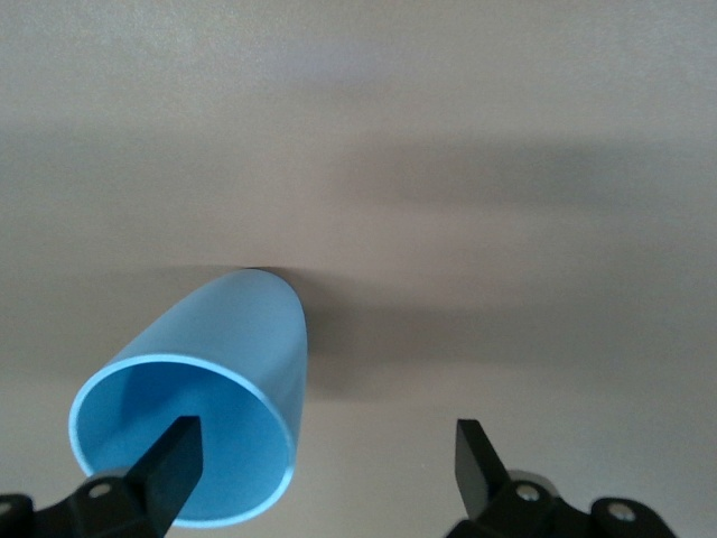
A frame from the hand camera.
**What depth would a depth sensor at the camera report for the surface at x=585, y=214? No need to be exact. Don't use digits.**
Twenty-two centimetres.

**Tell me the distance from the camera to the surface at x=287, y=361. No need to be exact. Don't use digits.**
Seventeen centimetres.

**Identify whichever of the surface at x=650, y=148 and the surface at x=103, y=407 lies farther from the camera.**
The surface at x=650, y=148.

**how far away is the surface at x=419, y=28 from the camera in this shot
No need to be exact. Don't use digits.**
Nineteen centimetres.

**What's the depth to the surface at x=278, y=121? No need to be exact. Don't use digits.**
Twenty-one centimetres.

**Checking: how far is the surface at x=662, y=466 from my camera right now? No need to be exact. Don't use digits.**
Twenty-eight centimetres.

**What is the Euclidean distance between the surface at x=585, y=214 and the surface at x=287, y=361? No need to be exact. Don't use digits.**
Seventeen centimetres.

